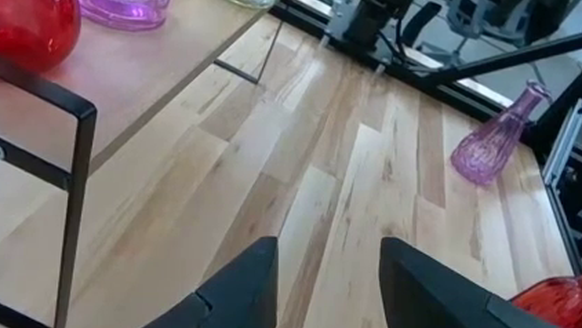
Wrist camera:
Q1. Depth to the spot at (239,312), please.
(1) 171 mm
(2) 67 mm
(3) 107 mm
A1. (2)

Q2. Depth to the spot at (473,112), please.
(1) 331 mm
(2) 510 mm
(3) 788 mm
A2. (3)

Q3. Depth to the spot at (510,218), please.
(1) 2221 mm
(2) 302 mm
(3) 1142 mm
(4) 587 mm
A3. (4)

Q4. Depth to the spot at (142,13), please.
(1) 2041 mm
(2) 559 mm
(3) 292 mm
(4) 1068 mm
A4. (3)

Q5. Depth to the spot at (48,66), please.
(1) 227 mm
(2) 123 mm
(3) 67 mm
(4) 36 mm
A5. (1)

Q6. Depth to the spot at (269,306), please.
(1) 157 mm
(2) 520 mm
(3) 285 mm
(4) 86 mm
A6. (4)

